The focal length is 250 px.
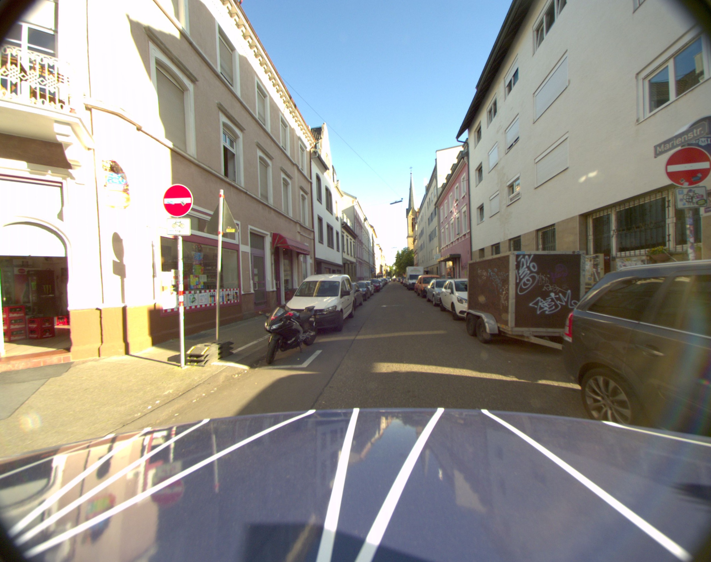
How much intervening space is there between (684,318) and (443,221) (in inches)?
1187

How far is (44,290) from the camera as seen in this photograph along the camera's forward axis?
8310mm

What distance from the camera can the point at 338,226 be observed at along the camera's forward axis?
2706 cm

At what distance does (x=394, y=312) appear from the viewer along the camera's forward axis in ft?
41.3

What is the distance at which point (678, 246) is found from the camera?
577 centimetres

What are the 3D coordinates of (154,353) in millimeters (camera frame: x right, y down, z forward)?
(-4777, 1628, 5888)

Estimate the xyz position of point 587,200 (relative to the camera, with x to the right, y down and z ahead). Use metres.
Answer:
(7.21, -2.58, 7.79)

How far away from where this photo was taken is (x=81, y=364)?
4907 millimetres

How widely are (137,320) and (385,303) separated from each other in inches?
549

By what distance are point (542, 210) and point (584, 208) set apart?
235cm

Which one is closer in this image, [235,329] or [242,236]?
[235,329]

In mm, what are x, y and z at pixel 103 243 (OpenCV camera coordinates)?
(-5156, -810, 5075)

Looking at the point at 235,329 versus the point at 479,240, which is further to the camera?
the point at 479,240

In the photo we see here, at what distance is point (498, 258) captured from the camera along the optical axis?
613 inches

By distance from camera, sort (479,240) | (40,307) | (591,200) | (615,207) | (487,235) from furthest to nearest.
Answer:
(479,240)
(487,235)
(40,307)
(591,200)
(615,207)

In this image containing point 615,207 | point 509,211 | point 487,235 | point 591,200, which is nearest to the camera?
point 615,207

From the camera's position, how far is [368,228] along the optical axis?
5917cm

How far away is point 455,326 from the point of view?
339 inches

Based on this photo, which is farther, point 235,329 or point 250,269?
point 250,269

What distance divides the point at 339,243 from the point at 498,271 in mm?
22777

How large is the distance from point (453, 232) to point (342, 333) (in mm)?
21858

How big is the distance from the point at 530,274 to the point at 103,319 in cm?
854

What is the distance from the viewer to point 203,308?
7.63 m
